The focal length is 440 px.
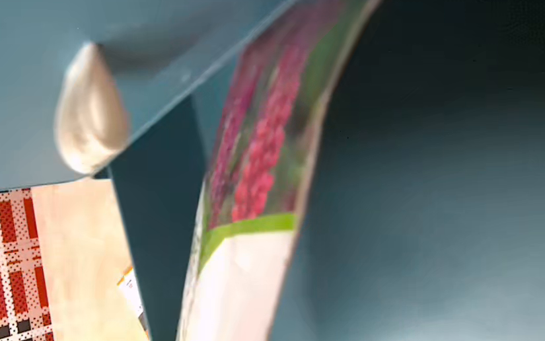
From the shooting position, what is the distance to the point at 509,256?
15.3cm

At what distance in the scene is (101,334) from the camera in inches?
20.46

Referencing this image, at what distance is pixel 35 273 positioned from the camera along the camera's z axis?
70.5 cm

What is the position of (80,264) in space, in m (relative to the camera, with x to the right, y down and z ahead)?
(-0.257, 0.115, 0.546)

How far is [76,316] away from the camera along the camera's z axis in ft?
1.87

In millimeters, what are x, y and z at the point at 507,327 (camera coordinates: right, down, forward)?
(74, 49, 157)

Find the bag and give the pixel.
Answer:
(248,245)

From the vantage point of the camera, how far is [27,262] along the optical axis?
698mm

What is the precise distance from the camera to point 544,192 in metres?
0.14

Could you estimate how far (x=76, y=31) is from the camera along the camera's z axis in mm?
73

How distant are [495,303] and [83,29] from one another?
148 millimetres

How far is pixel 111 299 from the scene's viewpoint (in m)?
0.49
